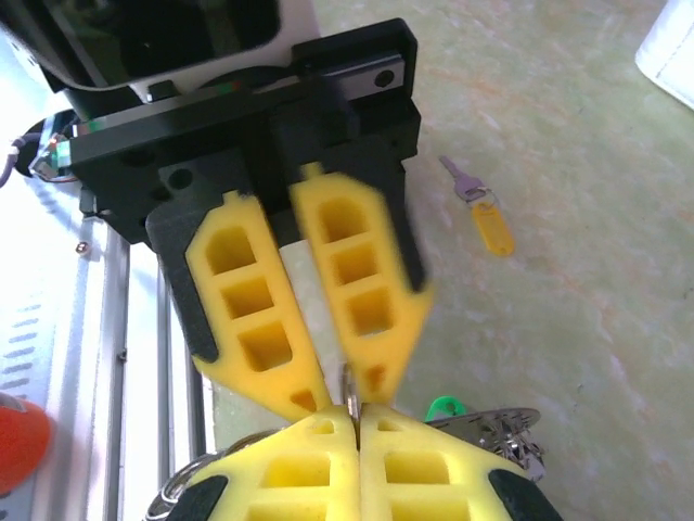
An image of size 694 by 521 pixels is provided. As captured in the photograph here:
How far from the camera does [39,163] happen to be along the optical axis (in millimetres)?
352

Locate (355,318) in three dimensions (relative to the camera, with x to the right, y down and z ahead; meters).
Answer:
(0.001, 0.014, 0.103)

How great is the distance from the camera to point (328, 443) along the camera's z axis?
73 millimetres

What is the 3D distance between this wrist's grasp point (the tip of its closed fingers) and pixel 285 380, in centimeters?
1.9

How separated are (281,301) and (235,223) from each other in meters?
0.022

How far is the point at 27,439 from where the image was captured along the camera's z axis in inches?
9.13

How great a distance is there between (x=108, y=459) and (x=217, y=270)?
218mm

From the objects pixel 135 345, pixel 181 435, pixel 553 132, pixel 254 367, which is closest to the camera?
pixel 254 367

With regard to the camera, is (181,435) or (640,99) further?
(640,99)

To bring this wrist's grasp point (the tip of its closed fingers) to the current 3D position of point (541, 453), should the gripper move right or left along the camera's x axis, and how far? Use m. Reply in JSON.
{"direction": "right", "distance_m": 0.108}

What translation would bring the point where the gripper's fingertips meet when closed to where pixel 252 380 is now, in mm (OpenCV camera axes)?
(-24, -10, 2)

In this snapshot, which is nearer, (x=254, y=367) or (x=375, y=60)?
(x=254, y=367)

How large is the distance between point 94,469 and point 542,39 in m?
0.549

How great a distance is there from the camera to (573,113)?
1.280 ft

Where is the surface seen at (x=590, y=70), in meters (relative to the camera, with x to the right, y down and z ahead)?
(0.243, -0.193, 0.422)

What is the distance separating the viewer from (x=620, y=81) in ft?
1.353

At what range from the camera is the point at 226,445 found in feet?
0.822

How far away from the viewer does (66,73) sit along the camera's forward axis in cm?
7.8

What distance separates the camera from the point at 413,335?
0.100 metres

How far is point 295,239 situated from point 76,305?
0.231m

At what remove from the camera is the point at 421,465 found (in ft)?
0.237

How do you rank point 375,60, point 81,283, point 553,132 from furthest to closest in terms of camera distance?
point 553,132 > point 81,283 > point 375,60

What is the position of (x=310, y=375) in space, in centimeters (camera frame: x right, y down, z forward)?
(-0.9, 2.6, 9.7)

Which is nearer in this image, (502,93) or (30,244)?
(30,244)

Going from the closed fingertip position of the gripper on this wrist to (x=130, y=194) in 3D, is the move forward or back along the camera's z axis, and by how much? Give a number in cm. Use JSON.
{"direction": "forward", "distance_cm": 2.0}

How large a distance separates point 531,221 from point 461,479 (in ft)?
0.987

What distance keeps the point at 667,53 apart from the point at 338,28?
325mm
